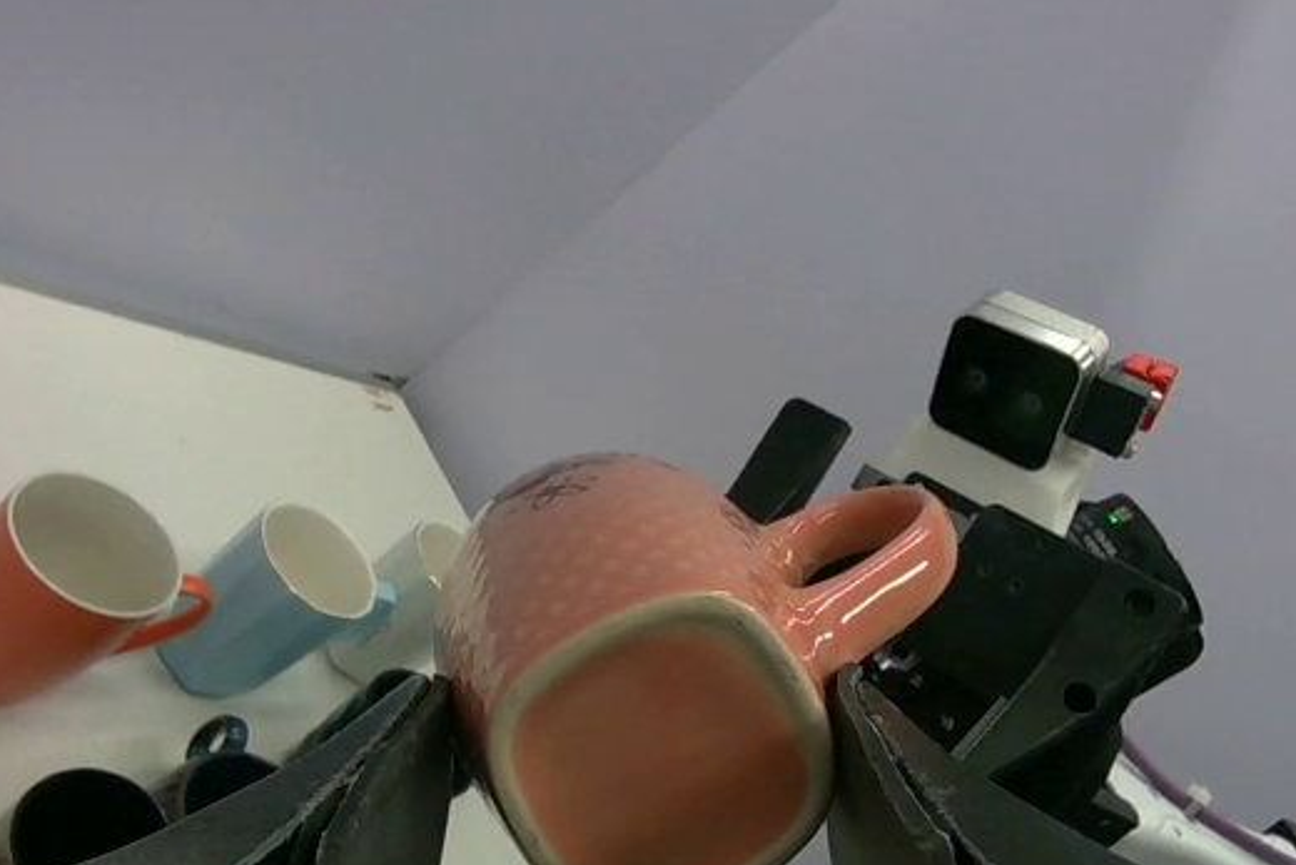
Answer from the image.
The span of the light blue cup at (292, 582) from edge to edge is 74 millimeters.
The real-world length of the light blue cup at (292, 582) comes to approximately 127 millimeters.
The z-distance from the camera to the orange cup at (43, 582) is 409 millimeters.
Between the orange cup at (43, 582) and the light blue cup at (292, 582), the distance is 169 millimeters.
